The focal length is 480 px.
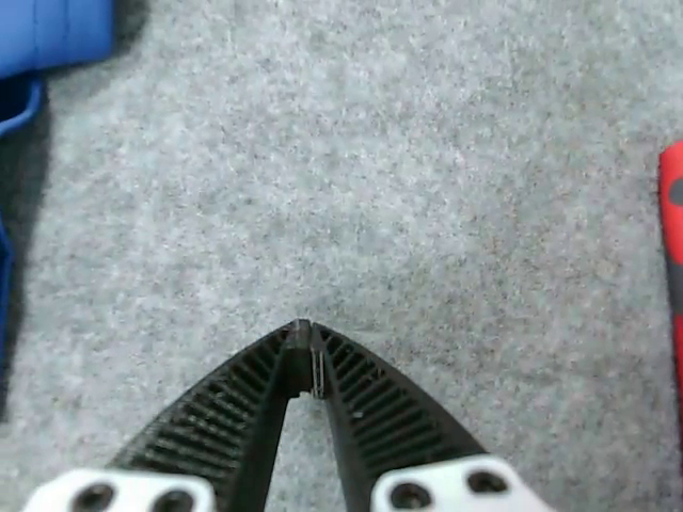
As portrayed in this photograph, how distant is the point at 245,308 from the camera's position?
0.140 metres

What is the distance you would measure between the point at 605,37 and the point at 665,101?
28 mm

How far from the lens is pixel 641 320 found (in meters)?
0.145

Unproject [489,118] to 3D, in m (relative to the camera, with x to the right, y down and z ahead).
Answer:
(0.049, -0.041, 0.150)

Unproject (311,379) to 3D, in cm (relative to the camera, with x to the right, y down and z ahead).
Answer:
(-0.5, 3.1, 11.7)

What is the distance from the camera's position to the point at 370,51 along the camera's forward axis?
15.1cm

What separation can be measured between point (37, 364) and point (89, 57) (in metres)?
0.087

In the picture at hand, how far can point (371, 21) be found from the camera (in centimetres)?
15.2

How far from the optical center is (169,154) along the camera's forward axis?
14.5 centimetres

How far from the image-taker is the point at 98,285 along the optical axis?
0.458ft

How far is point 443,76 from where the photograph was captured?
151 mm

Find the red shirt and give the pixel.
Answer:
(672, 268)

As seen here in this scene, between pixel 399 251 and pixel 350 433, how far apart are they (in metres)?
0.067

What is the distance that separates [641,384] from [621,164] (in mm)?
66

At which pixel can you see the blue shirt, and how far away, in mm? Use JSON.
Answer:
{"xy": [53, 32], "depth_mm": 130}

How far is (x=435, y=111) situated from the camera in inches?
5.89
